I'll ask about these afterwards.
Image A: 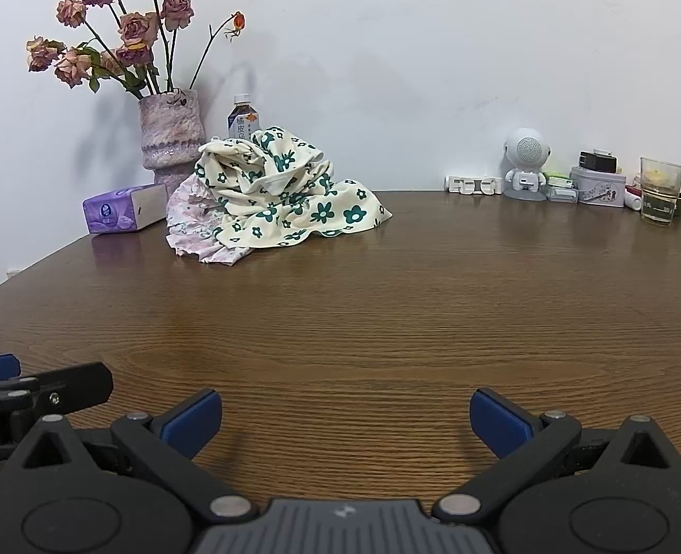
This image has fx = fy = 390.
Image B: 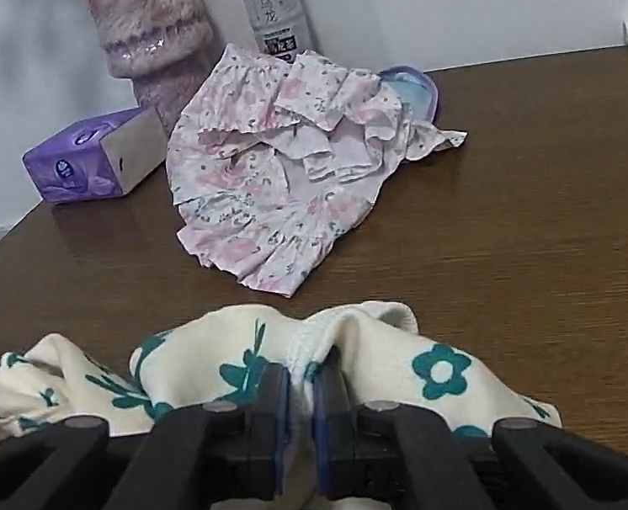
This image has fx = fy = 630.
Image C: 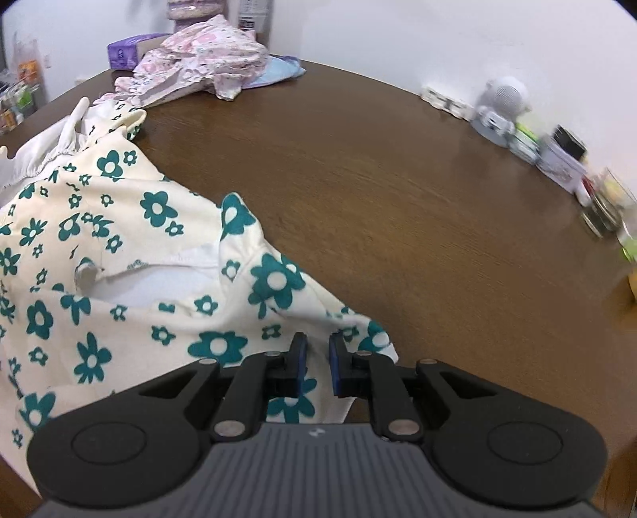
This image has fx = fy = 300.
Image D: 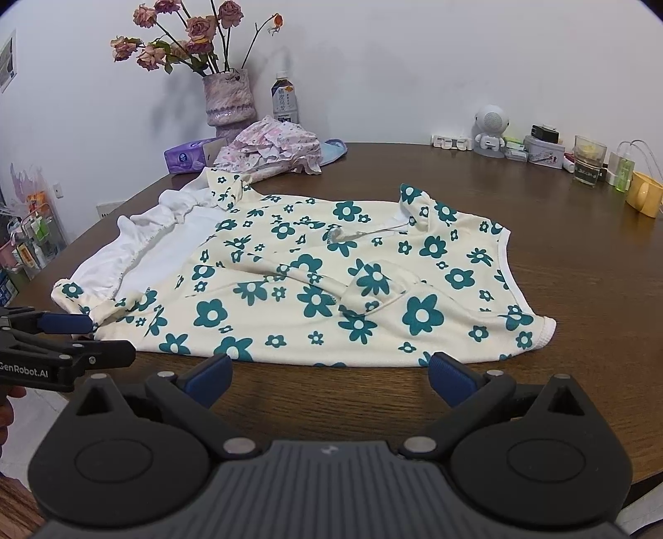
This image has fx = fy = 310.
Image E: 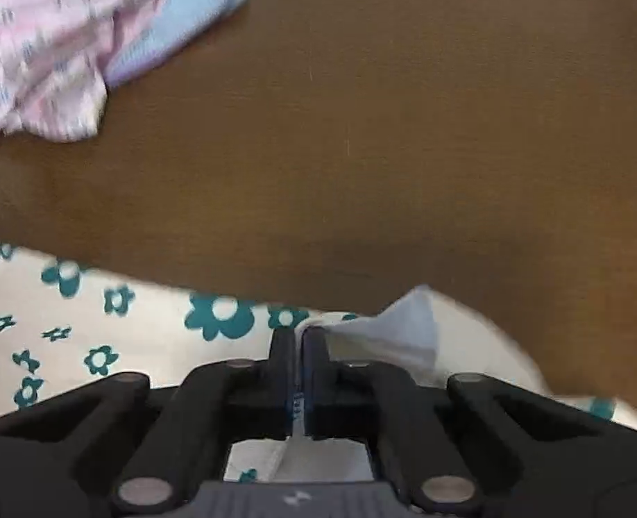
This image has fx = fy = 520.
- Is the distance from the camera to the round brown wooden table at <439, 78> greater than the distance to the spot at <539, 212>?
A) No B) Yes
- B) Yes
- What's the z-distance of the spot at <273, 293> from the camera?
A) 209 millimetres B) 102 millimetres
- A) 209 millimetres
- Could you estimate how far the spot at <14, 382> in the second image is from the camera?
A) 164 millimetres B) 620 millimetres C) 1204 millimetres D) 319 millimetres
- A) 164 millimetres
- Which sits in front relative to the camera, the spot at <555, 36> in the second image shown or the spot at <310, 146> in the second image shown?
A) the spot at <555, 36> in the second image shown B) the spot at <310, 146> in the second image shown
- B) the spot at <310, 146> in the second image shown
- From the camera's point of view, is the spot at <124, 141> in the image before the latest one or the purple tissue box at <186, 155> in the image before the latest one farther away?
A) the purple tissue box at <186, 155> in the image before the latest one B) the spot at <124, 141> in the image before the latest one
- B) the spot at <124, 141> in the image before the latest one
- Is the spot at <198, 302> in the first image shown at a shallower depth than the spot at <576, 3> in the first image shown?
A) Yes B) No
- A) Yes
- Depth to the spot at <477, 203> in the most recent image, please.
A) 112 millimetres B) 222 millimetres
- B) 222 millimetres
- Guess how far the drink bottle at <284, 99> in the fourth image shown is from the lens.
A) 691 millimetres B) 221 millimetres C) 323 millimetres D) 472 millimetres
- A) 691 millimetres
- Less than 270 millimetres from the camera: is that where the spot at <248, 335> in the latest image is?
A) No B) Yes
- B) Yes
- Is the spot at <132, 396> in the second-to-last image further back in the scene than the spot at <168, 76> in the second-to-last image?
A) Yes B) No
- B) No
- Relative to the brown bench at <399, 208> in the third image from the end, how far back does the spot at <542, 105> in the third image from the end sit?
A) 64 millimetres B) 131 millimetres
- B) 131 millimetres
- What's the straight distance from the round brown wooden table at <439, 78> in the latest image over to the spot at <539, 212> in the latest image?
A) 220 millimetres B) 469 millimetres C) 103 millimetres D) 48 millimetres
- C) 103 millimetres
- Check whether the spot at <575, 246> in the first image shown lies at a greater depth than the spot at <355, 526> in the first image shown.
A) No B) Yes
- B) Yes
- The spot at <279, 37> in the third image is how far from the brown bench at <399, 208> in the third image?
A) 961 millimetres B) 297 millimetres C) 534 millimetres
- C) 534 millimetres
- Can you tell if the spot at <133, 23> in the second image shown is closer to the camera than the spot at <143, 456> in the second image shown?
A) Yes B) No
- B) No
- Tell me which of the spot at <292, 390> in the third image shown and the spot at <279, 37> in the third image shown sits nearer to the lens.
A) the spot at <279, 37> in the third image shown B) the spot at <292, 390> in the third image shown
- B) the spot at <292, 390> in the third image shown
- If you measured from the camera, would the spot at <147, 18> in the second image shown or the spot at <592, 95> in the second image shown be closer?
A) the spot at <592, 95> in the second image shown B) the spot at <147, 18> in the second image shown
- A) the spot at <592, 95> in the second image shown
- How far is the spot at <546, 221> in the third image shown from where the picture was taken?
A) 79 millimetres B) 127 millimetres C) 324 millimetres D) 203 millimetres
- C) 324 millimetres
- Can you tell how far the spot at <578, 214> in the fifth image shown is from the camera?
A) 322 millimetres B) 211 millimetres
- B) 211 millimetres
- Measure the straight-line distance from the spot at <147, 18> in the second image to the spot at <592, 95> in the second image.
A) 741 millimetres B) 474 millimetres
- B) 474 millimetres
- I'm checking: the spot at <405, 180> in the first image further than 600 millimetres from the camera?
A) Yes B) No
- A) Yes
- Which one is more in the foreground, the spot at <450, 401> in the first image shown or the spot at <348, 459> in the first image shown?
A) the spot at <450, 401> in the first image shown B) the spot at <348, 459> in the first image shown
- B) the spot at <348, 459> in the first image shown
